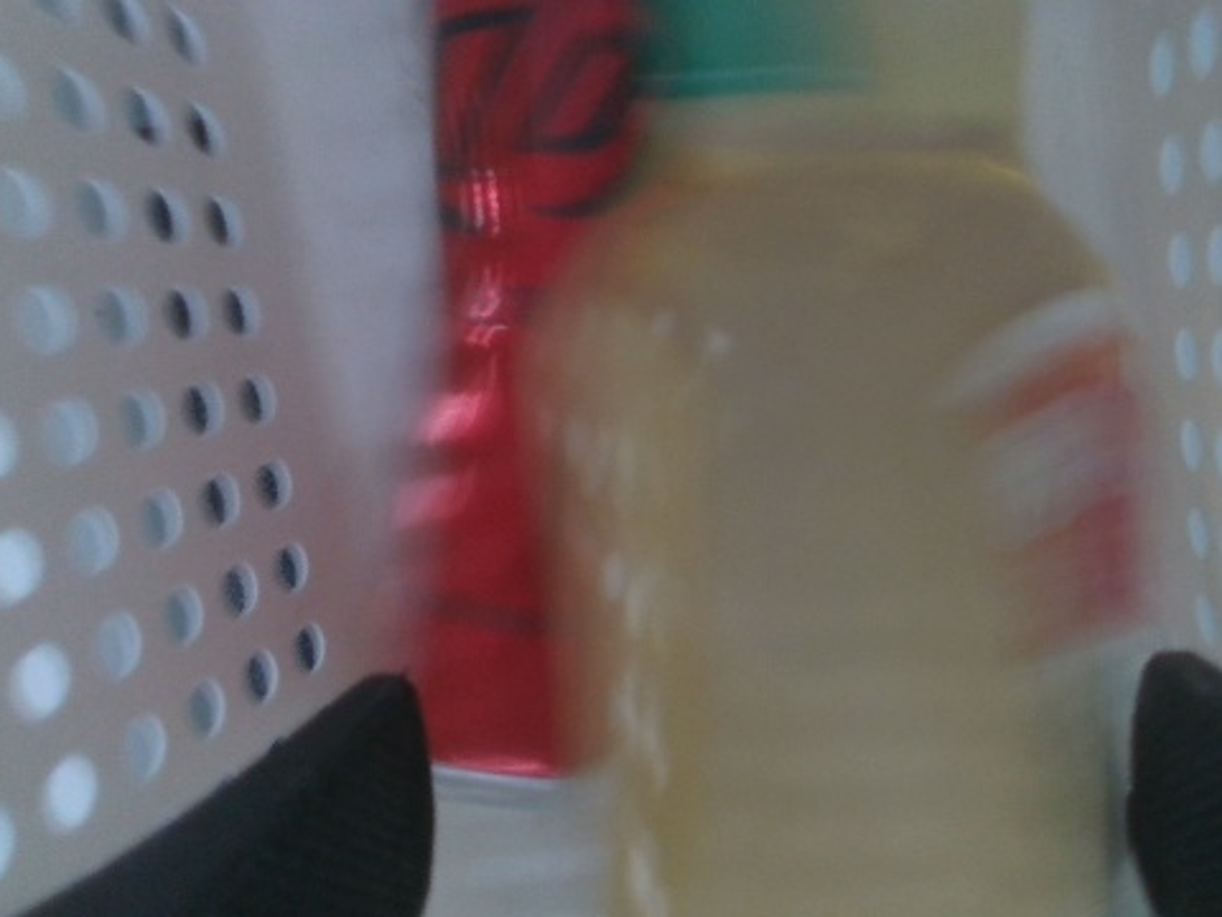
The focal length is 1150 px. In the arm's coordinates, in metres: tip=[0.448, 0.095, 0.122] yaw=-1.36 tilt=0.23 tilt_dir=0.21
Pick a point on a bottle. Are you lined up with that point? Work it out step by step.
Bottle: at (854, 780)
Going straight down, the gripper lands at: (764, 581)
Error right in the picture ≈ 0.014 m
Error up in the picture ≈ -0.035 m
Picture right, in the arm's axes = (cos(yaw), sin(yaw)) = (cos(-1.36), sin(-1.36)) = (0.209, -0.978)
Picture up, in the arm's axes = (-sin(yaw), cos(yaw)) = (0.978, 0.209)
Move = error right * picture right + error up * picture up = 0.014 * (0.209, -0.978) + (-0.035) * (0.978, 0.209) = (-0.031, -0.021) m
New position = tip + move = (0.448, 0.095) + (-0.031, -0.021) = (0.417, 0.074) m
Length of the move = sqrt((-0.031)^2 + (-0.021)^2) = 0.037 m
Lined up (within 0.02 m)? 0.037 >= 0.02, so no
